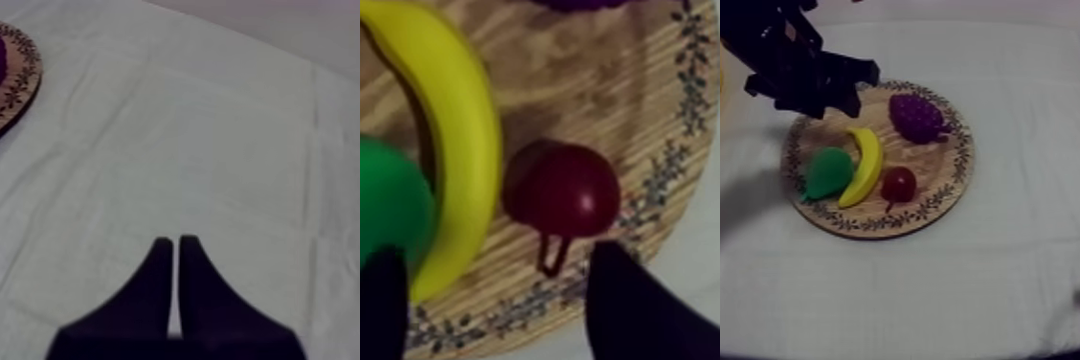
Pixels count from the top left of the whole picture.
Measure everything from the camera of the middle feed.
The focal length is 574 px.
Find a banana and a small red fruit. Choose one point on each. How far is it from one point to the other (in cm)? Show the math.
Banana: pixel (443, 155), depth ≈ 26.4 cm
Small red fruit: pixel (562, 187), depth ≈ 27.5 cm
Offset across the image ≈ 5.9 cm
Depth offset = 27.5 − 26.4 = 1.1 cm
Total distance = √(offset across the image² + depth offset²) = √(5.9² + 1.1²) = 6.0 cm
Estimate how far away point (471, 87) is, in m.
0.261
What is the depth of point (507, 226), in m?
0.311
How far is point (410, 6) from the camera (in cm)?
26.3
